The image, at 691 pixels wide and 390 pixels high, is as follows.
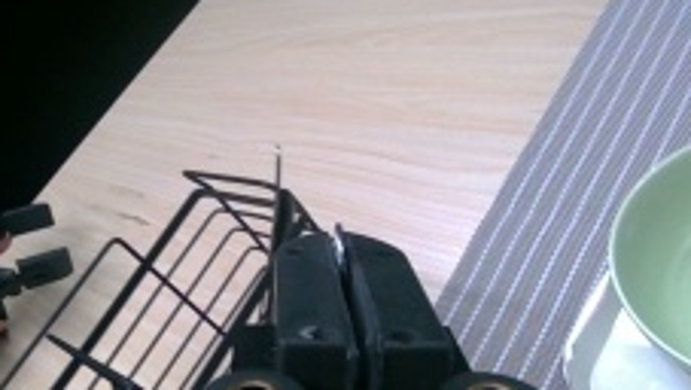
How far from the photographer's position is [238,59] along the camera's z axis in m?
0.675

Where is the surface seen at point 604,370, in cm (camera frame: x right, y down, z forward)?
(11.9, 8.2, 31.9)

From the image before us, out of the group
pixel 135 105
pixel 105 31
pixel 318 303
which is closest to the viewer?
pixel 318 303

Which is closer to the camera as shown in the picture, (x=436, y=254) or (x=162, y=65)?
(x=436, y=254)

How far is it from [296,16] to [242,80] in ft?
0.297

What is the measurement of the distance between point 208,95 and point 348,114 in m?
0.185

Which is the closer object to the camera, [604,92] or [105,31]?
[604,92]

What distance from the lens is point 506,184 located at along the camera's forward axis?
420mm

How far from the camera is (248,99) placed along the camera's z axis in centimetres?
61.8

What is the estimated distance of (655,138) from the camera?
0.396 meters

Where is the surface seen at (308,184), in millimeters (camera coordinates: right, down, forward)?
(-29, -8, 501)

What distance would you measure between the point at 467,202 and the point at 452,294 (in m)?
0.068

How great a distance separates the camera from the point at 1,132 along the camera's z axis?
47.87 inches

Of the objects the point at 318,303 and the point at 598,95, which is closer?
the point at 318,303

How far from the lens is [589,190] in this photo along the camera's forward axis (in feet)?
1.285

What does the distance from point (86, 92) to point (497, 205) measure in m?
1.141

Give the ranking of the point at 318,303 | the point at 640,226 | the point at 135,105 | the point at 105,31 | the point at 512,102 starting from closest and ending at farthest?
the point at 318,303, the point at 640,226, the point at 512,102, the point at 135,105, the point at 105,31

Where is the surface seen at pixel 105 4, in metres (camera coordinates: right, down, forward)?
(-0.496, -0.393, 1.338)

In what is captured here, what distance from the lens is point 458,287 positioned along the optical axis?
38.6cm

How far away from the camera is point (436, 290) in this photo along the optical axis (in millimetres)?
391

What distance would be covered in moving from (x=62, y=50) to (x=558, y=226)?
117.3 centimetres

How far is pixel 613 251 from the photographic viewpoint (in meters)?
0.281

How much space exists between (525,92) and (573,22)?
67 mm
